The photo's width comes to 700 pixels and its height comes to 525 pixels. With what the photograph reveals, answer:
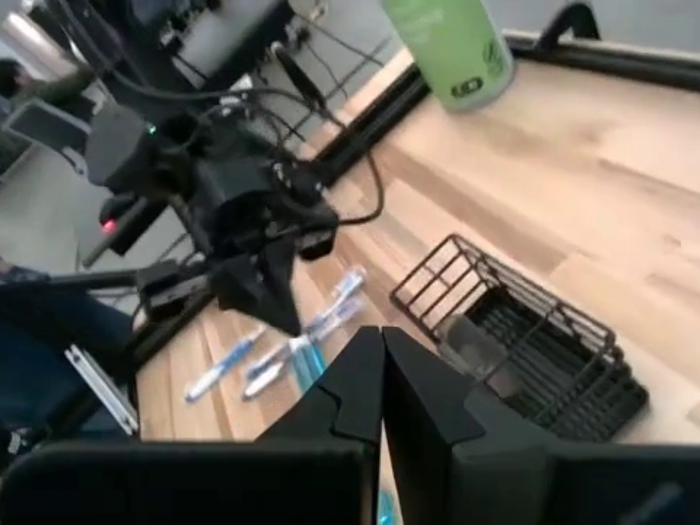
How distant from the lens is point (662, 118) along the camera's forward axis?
452 mm

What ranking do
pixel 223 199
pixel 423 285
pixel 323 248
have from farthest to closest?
pixel 423 285, pixel 323 248, pixel 223 199

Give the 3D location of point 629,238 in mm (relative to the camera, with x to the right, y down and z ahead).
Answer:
(234, -20, 402)

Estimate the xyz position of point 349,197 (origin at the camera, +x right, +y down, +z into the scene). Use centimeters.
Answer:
(-0.1, -9.2, 67.6)

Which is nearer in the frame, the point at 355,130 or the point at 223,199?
the point at 223,199

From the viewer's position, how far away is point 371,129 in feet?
2.365

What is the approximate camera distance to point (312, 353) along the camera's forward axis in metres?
0.528

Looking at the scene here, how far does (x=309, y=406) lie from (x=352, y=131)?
2.342ft

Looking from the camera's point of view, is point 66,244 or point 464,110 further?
point 66,244

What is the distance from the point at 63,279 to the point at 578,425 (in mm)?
630

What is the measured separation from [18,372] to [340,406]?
34.26 inches

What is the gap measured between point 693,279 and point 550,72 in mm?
334

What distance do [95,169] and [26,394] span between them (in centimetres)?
58.5

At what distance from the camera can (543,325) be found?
0.399 m

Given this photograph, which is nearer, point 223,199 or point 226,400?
point 223,199

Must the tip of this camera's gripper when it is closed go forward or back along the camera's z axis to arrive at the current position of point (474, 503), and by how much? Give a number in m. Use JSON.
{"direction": "back", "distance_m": 0.056}

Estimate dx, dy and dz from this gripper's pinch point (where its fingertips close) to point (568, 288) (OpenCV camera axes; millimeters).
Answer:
(178, 3, 299)

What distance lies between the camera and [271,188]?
37.1 centimetres

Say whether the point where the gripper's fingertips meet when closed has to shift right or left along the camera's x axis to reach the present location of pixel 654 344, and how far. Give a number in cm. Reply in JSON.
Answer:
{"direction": "right", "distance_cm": 21.1}

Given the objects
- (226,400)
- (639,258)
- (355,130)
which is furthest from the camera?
(355,130)

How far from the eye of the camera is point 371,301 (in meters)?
0.534

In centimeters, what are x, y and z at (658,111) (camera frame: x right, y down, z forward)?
(29.5, -14.4, 45.9)

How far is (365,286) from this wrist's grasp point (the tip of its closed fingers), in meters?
0.444

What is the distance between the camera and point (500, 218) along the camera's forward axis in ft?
1.623

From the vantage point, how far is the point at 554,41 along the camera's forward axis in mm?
579

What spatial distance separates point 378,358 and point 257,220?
1.062 ft

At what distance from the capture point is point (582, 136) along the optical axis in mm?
496
